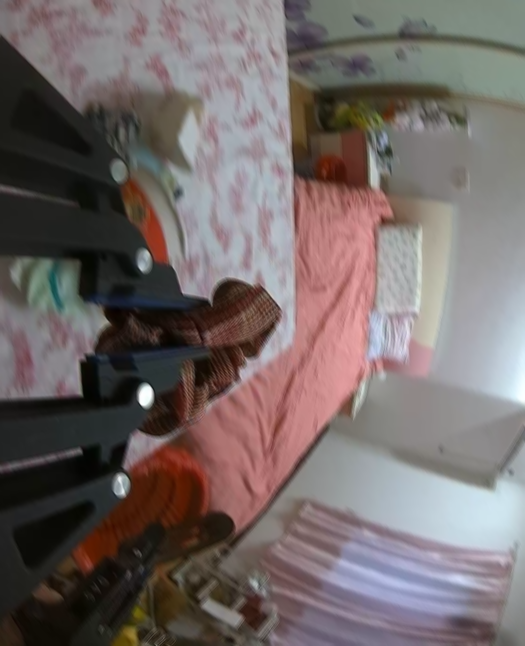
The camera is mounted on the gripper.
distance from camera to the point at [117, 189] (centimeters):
6.4
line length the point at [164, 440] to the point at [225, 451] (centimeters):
61.8
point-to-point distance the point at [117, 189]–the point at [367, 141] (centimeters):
205.5
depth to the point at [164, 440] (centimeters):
35.1
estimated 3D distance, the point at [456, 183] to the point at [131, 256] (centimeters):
231.8
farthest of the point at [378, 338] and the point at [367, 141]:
point at [378, 338]
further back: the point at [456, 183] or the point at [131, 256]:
point at [456, 183]
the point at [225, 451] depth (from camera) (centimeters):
90.6
